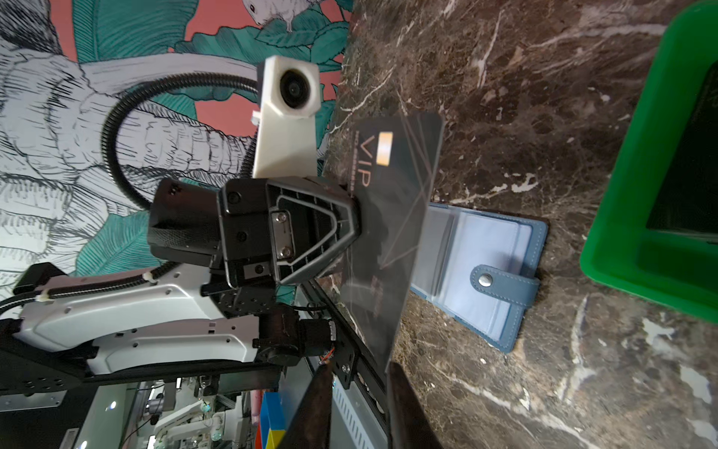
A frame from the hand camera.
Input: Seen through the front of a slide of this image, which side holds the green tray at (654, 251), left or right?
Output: right
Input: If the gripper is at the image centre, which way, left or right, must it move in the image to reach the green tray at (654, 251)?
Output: right
